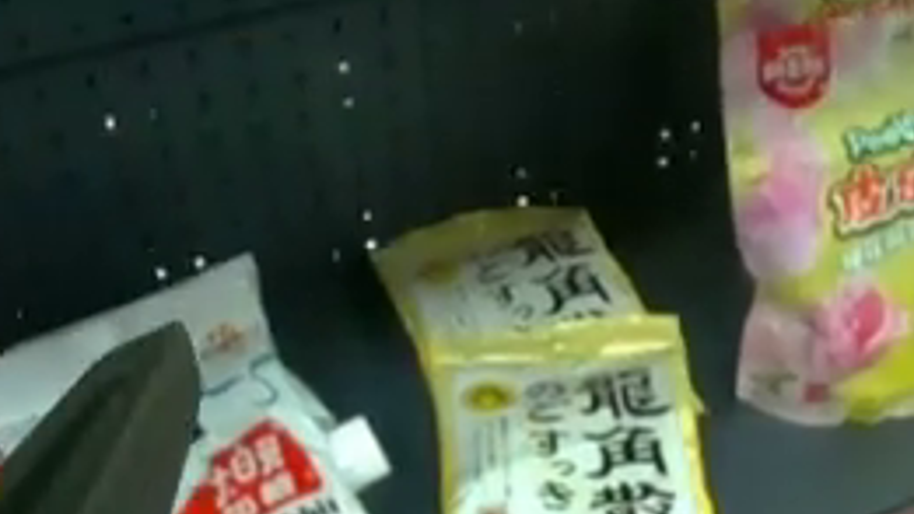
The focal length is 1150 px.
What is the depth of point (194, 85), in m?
0.569
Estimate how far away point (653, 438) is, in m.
0.560
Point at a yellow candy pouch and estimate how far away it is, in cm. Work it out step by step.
Pixel: (576, 512)
Opposite edges: (446, 495), (700, 467)
Size in the image = sqrt((700 - 446)**2 + (495 - 467)**2) = 256 px
Actual size ~ 12.1 cm
Depth = focal length * actual size / size in the image = 1150 * 12.1 / 256 = 54.4 cm
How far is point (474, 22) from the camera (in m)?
0.610
